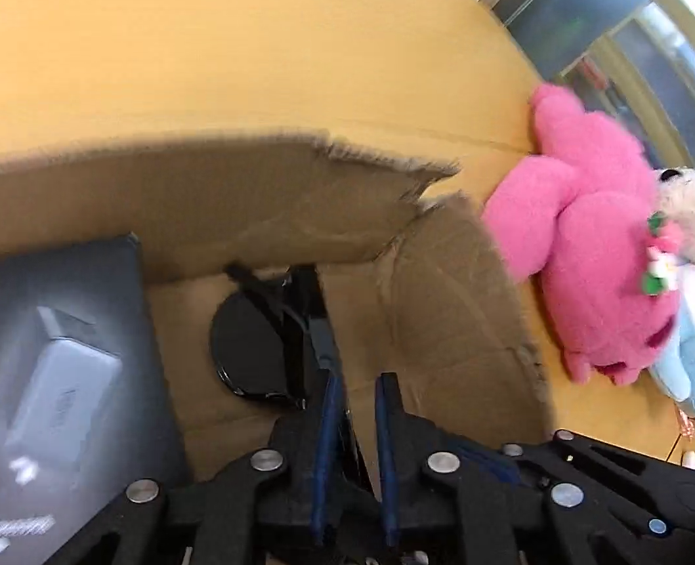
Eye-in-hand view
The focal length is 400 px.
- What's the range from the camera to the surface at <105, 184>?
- ~0.104 meters.
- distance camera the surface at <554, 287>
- ~0.275 meters.
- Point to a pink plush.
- <589, 240>
